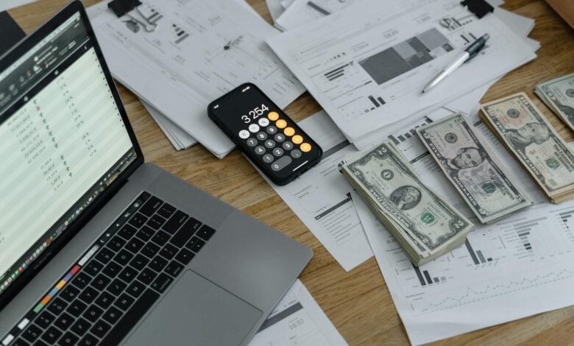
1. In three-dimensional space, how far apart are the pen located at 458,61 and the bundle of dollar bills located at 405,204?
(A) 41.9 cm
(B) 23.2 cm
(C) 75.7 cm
(B) 23.2 cm
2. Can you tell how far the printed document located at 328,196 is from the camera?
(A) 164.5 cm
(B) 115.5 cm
(B) 115.5 cm
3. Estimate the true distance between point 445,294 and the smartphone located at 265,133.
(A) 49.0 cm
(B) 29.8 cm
(B) 29.8 cm
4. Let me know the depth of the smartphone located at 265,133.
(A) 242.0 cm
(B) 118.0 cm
(B) 118.0 cm
